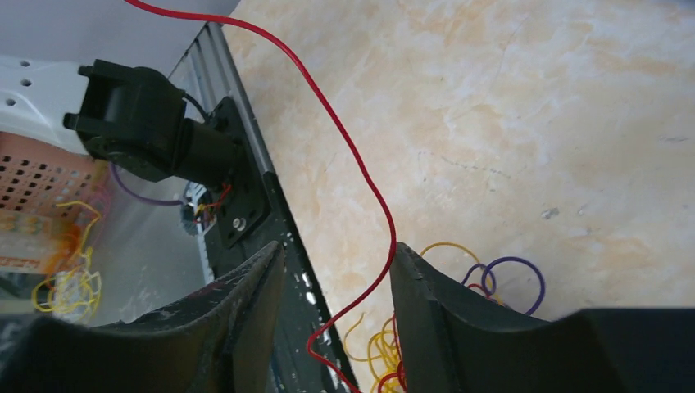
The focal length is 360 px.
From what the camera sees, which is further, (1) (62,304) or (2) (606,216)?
(1) (62,304)

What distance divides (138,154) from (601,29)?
0.35 m

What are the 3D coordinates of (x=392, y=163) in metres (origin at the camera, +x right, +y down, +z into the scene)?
(0.035, -0.027, 0.273)

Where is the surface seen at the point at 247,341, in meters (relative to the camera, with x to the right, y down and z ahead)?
(-0.025, 0.035, 0.087)

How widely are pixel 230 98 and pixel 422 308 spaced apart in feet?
1.41

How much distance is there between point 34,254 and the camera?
0.61 meters

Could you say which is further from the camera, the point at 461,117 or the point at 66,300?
the point at 66,300

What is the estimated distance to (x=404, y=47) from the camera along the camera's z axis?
29.6 cm

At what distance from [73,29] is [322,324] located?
1.869ft

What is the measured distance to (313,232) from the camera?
30.7 centimetres

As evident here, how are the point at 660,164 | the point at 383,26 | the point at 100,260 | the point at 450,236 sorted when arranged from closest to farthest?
the point at 660,164 < the point at 450,236 < the point at 383,26 < the point at 100,260

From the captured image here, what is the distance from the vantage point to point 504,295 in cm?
20.0

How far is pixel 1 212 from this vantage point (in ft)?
1.95

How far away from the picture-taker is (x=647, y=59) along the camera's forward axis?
0.18 metres

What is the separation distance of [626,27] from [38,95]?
405 millimetres

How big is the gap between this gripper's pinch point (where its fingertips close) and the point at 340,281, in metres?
0.13

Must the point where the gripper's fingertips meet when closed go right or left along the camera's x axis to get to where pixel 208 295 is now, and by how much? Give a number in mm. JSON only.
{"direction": "left", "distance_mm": 31}

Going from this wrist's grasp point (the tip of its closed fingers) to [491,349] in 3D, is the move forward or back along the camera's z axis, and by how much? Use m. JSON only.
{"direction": "back", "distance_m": 0.101}

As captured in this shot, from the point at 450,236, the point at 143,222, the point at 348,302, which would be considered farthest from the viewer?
the point at 143,222

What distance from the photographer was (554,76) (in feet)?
0.70

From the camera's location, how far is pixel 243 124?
421 millimetres

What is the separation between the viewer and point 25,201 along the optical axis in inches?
24.83

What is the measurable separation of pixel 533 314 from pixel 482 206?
0.07 metres

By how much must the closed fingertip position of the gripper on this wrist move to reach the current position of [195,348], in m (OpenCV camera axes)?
(-0.020, 0.004, -0.092)

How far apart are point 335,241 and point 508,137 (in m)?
0.15

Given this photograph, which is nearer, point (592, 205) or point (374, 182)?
point (592, 205)

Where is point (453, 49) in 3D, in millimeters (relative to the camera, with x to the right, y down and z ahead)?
(79, -112, 264)
